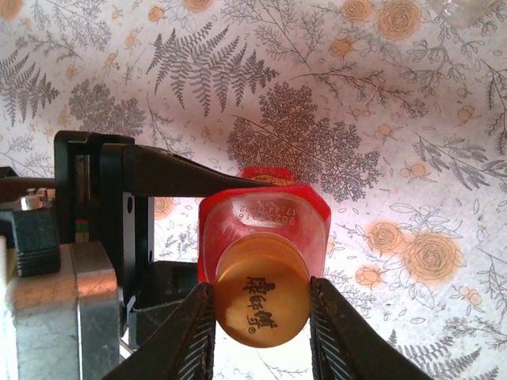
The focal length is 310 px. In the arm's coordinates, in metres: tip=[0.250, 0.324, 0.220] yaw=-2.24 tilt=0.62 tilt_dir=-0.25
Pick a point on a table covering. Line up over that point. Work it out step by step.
Table covering: pixel (317, 79)
Spot straight below the gripper: (261, 296)
Gap right in the image ≈ 0.003 m
Gap up in the image ≈ 0.162 m
Image right, in the arm's axes = (cos(yaw), sin(yaw)) = (cos(-2.24), sin(-2.24)) = (-0.620, -0.784)
Image up, in the arm's axes = (-sin(yaw), cos(yaw)) = (0.784, -0.620)
Move = gap right × image right + gap up × image up = 0.003 × (-0.620, -0.784) + 0.162 × (0.784, -0.620) = (0.125, -0.103) m
Target = tip + move = (0.250, 0.324) + (0.125, -0.103) = (0.375, 0.221) m
Distance to move = √(0.125² + (-0.103)²) = 0.162 m
Lined up to begin with (within 0.02 m)? 0.162 ≥ 0.02, so no
